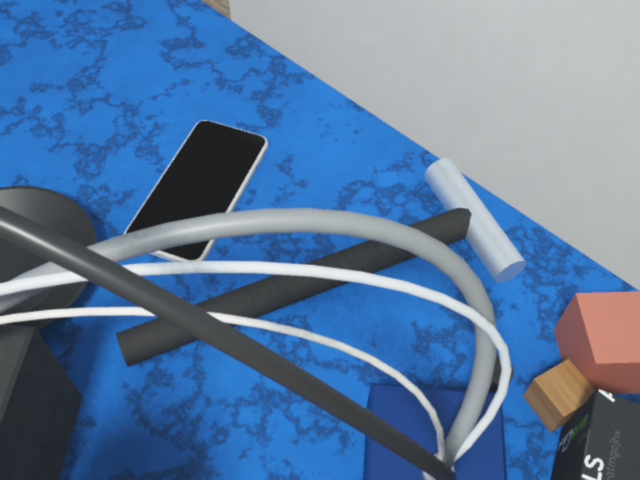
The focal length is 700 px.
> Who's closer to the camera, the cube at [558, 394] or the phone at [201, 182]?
the cube
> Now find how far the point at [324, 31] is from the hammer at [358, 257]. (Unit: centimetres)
60.5 centimeters
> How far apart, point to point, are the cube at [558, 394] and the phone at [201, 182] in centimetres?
31.9 centimeters
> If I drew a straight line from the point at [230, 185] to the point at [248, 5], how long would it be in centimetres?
64.7 centimeters
